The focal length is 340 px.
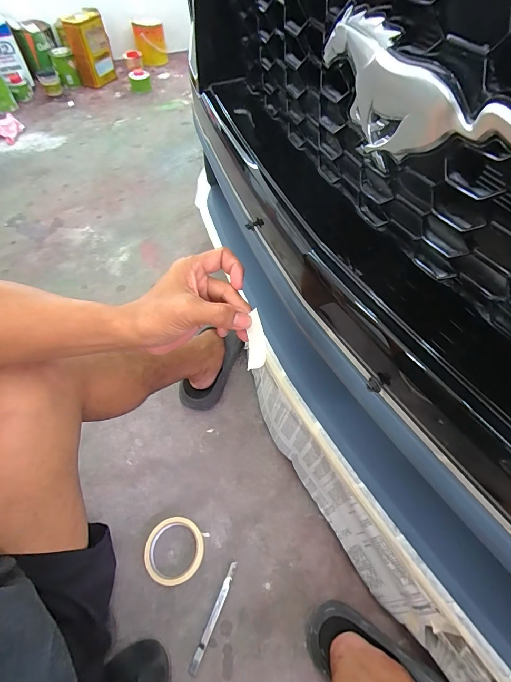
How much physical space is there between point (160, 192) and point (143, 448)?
0.84m

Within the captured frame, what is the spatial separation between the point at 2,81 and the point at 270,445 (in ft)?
6.15

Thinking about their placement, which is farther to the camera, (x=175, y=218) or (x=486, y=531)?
(x=175, y=218)

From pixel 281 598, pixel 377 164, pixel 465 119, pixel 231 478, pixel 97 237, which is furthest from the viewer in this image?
pixel 97 237

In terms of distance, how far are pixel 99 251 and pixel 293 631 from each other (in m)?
0.99

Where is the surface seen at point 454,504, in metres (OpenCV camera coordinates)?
(0.172, 0.141, 0.291)

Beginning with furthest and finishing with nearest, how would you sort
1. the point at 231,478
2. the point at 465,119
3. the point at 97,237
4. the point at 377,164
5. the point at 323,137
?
the point at 97,237, the point at 231,478, the point at 323,137, the point at 377,164, the point at 465,119

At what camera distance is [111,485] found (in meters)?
0.64

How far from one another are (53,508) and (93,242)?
817 mm

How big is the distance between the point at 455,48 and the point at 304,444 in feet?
1.61

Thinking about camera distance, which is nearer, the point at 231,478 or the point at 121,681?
the point at 121,681

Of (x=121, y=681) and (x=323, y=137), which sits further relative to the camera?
(x=121, y=681)

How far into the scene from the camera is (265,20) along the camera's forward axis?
35.4 cm

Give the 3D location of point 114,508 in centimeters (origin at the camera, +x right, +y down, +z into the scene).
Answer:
(-25.6, 30.4, 61.2)

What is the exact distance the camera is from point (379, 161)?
257 millimetres

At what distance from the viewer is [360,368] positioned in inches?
13.18

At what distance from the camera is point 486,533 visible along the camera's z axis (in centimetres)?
27.2

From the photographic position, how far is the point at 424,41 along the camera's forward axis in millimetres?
200

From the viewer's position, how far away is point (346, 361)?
34.9 centimetres

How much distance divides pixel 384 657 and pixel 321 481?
0.23 m

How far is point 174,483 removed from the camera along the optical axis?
2.081ft

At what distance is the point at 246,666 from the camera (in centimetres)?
49.5

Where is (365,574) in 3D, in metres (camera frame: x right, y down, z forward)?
(0.170, 0.359, 0.519)
